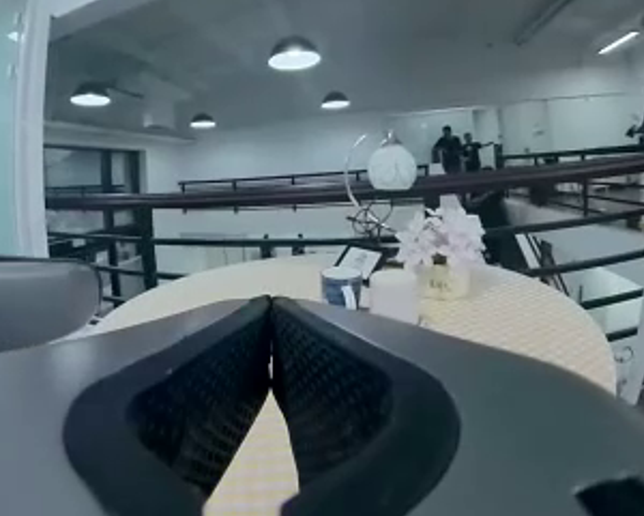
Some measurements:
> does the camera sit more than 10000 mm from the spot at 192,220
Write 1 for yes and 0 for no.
0
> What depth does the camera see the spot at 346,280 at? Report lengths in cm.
59.6
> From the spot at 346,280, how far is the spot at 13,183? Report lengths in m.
1.827
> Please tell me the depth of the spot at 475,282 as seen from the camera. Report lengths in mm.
803
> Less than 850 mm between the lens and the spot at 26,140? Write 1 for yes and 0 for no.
0
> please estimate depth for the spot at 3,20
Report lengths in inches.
37.7
